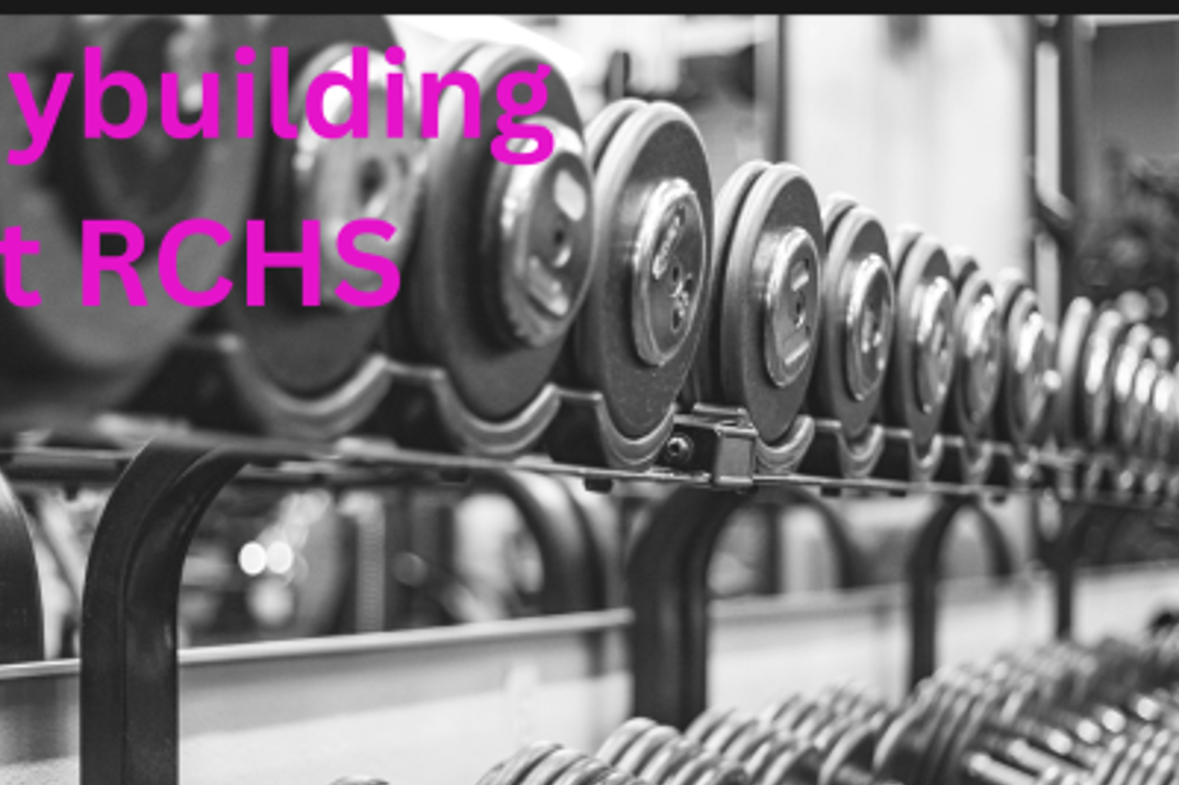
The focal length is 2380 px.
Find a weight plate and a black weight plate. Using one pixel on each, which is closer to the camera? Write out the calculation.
Weight plate: at (501, 245), depth ≈ 141.5 cm
Black weight plate: at (69, 201), depth ≈ 123.7 cm
Depths: 123.7 < 141.5
Closer: black weight plate
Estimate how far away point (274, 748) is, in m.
2.030
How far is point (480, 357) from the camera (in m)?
1.453
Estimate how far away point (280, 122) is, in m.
1.301
